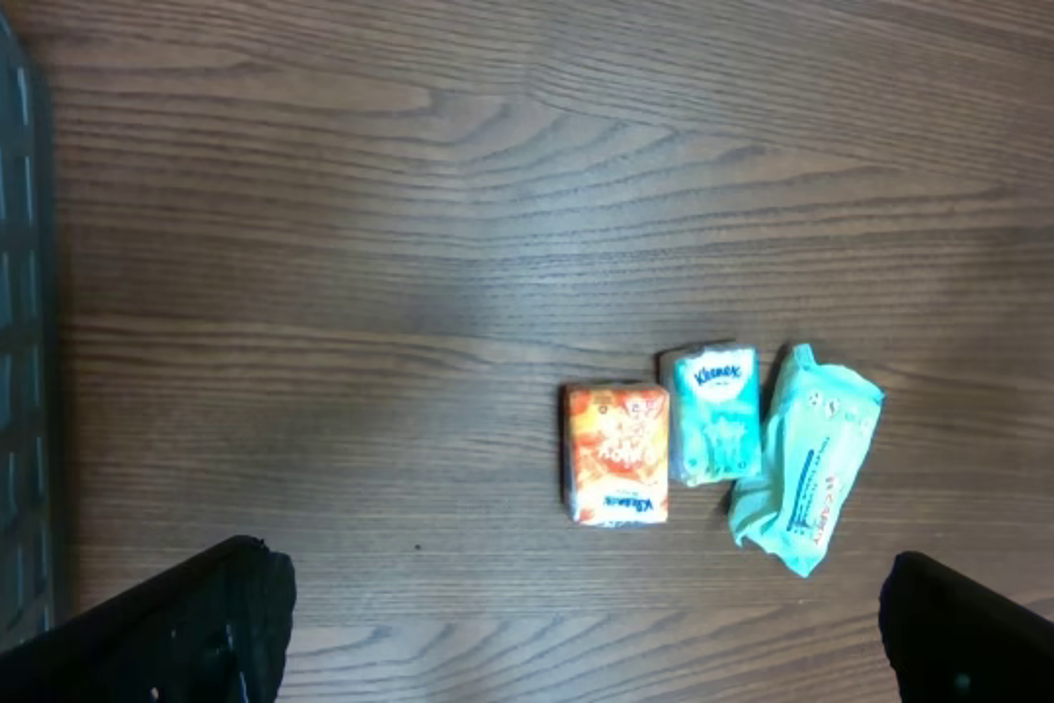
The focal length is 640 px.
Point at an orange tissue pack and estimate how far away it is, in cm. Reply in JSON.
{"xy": [615, 422], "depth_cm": 32.8}
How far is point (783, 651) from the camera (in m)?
0.416
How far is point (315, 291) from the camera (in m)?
0.310
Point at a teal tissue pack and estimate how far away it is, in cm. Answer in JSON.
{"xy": [707, 373], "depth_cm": 34.0}
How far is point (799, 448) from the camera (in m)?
0.367
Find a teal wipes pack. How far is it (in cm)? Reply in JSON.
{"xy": [824, 407], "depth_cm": 36.8}
